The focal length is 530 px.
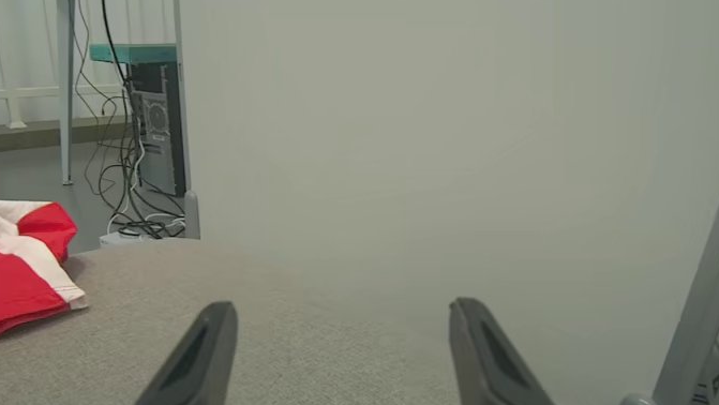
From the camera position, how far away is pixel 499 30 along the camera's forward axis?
0.61 metres

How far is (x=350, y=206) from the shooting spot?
2.666ft

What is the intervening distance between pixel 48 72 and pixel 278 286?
2.39 metres

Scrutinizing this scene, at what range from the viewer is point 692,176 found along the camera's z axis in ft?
1.63

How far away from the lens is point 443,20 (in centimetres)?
65.6

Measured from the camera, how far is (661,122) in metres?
0.51

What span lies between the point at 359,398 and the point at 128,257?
12.37 inches

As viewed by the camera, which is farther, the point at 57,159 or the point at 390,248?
the point at 57,159

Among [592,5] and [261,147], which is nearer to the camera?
[592,5]

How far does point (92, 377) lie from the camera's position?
312mm

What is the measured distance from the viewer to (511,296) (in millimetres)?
643

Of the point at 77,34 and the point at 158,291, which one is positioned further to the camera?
the point at 77,34

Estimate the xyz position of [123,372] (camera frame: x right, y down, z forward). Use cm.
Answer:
(-15.0, 10.7, 31.8)

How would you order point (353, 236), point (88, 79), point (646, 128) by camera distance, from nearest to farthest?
1. point (646, 128)
2. point (353, 236)
3. point (88, 79)

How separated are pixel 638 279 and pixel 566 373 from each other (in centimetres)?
14.4

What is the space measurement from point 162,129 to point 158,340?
1381 millimetres

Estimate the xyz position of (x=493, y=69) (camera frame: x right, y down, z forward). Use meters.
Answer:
(0.149, -0.147, 0.621)

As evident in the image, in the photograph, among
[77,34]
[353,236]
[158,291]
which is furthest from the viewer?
[77,34]

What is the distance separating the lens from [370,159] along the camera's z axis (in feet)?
2.53

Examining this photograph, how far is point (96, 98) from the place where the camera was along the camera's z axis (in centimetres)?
223.6

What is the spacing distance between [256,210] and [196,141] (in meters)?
0.23

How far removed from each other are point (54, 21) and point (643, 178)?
2.53 m

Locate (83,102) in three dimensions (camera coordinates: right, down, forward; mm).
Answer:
(-1145, -412, 2193)
